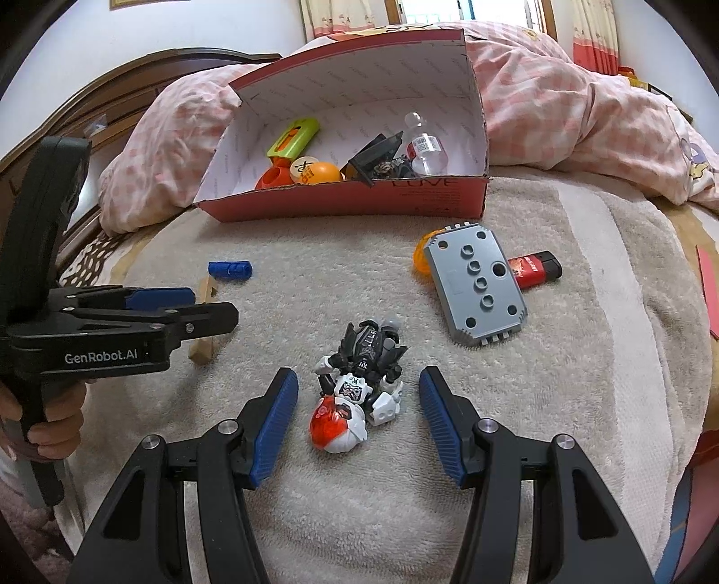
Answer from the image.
greater camera distance (point (454, 390), point (145, 183)) - Point (145, 183).
point (383, 352) distance to camera - 11.4cm.
Euclidean distance point (398, 528) to point (468, 440) - 4.6cm.
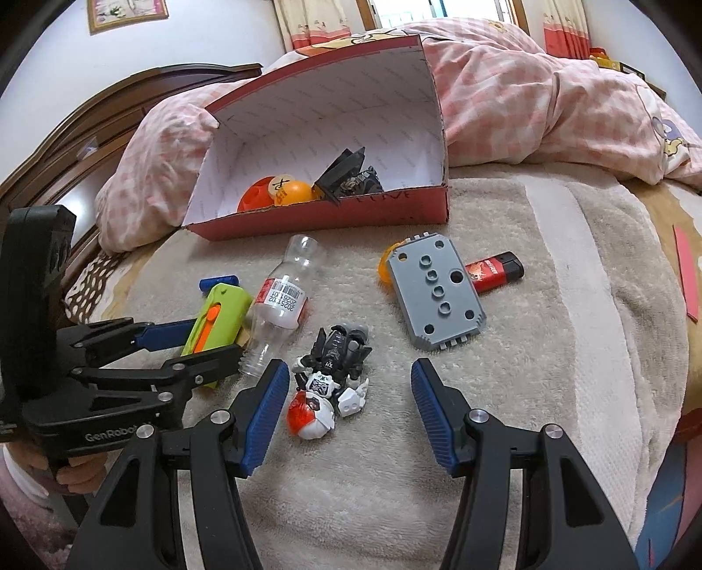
greater camera distance (point (164, 148), point (252, 480)) - Point (164, 148).
point (230, 453) distance to camera - 6.2cm.
Euclidean distance point (150, 325) to point (164, 148) - 33.3cm.
